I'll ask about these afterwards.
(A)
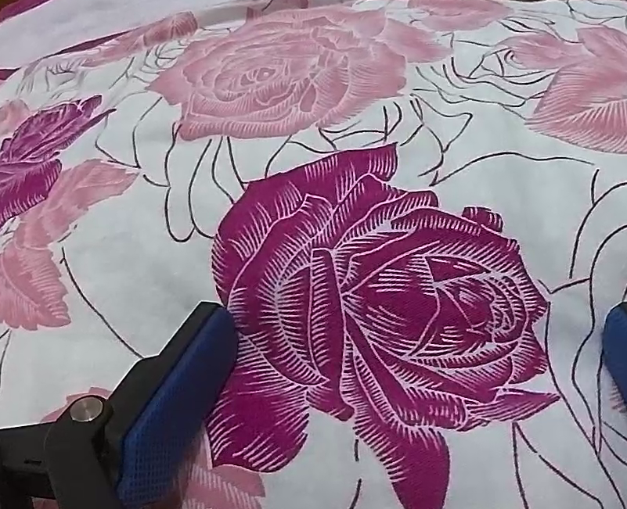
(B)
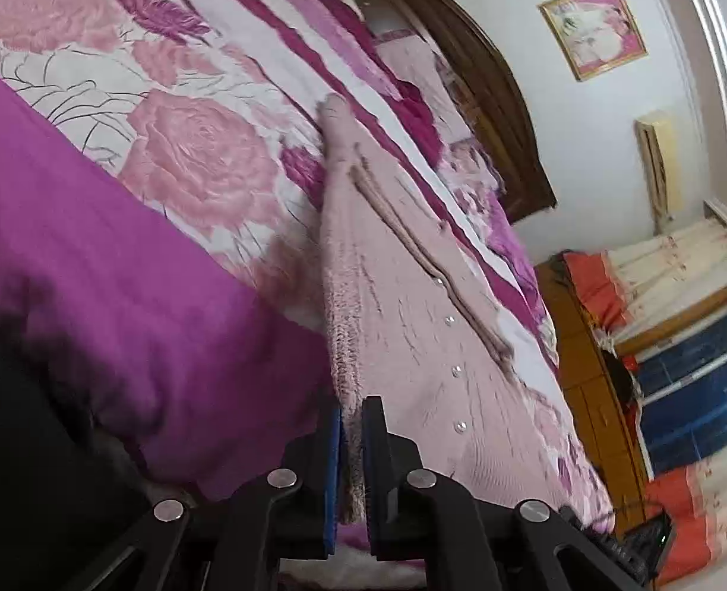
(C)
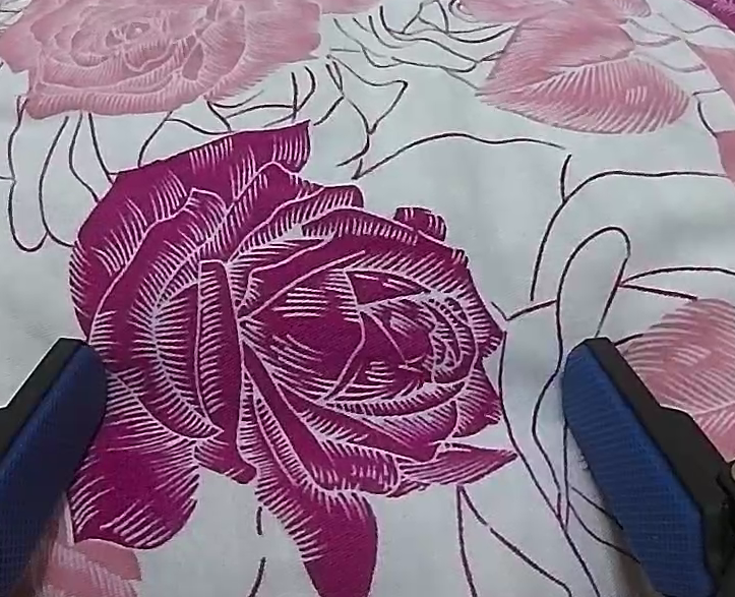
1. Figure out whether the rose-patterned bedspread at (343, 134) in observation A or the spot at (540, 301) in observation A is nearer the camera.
The spot at (540, 301) in observation A
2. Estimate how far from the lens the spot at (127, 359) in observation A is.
Approximately 112 millimetres
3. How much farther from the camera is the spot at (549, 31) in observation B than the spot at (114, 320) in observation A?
1417 millimetres
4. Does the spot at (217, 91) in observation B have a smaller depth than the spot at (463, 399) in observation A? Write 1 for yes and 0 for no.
0
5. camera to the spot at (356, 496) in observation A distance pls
Approximately 87 millimetres
